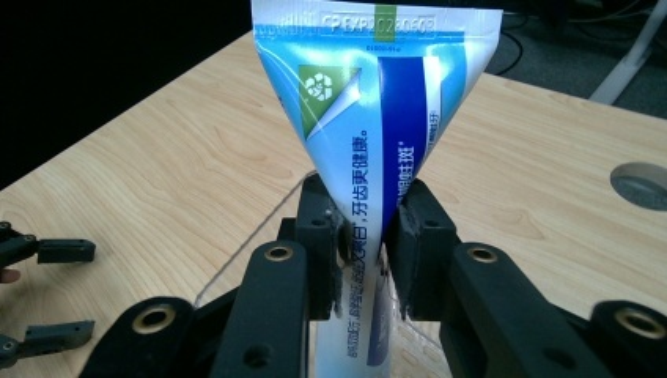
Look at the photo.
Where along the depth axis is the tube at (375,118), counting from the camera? 0.078 metres
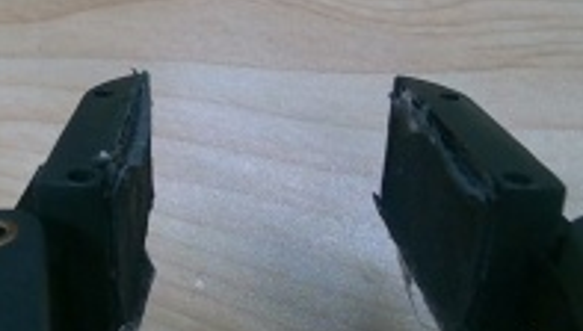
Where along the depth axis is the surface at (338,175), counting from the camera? 0.142 metres
